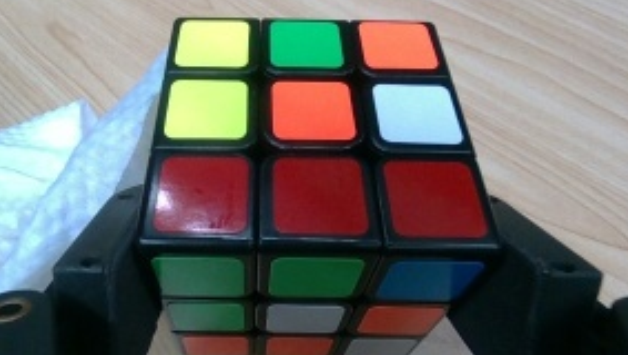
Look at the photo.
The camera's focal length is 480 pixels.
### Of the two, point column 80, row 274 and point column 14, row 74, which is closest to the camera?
point column 80, row 274

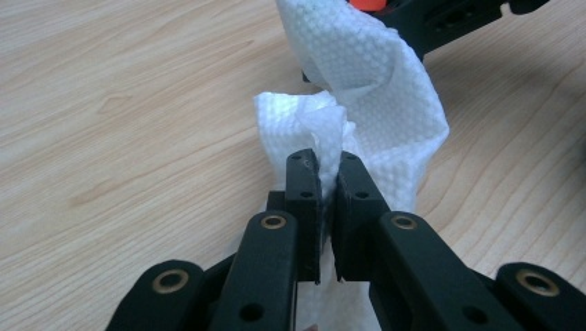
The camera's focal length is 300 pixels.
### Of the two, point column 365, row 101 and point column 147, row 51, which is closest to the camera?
point column 365, row 101

